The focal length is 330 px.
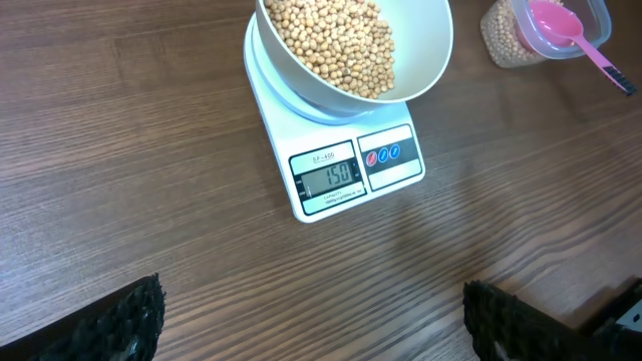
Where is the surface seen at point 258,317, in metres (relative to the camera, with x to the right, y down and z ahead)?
(-0.055, 0.115, 0.276)

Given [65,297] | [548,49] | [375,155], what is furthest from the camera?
[548,49]

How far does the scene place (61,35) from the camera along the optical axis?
260mm

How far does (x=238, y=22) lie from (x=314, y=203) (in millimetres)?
191

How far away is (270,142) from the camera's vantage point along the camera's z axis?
306mm

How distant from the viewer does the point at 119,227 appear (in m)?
0.25

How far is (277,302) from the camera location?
28.3cm

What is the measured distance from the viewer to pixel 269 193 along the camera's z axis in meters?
0.30

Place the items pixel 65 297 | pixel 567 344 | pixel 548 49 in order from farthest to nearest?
pixel 548 49 → pixel 65 297 → pixel 567 344

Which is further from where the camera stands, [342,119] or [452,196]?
[452,196]

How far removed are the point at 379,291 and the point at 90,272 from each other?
0.24 m

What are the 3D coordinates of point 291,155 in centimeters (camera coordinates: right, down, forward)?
(-2.8, -2.2, 28.8)

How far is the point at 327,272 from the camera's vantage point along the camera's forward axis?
11.97 inches

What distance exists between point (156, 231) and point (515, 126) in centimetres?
43.9

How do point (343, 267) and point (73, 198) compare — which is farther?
point (343, 267)

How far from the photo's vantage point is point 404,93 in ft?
0.88

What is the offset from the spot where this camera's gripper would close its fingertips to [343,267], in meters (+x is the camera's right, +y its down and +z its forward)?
(0.021, 0.048, 0.215)

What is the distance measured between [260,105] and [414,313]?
0.833ft

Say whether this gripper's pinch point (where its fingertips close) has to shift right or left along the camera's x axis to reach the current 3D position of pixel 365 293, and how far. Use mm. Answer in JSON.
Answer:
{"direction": "right", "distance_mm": 42}

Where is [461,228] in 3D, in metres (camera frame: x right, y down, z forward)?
(0.159, 0.053, 0.370)

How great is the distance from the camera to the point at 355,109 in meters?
0.26

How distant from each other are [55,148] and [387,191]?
11.09 inches

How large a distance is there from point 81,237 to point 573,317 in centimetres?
54.5

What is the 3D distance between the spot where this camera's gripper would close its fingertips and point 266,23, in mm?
184

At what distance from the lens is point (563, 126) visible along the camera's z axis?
468mm

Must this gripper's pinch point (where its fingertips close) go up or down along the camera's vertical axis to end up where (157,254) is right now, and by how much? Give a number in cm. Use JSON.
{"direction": "down", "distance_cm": 2.4}

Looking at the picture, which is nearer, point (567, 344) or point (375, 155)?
point (567, 344)
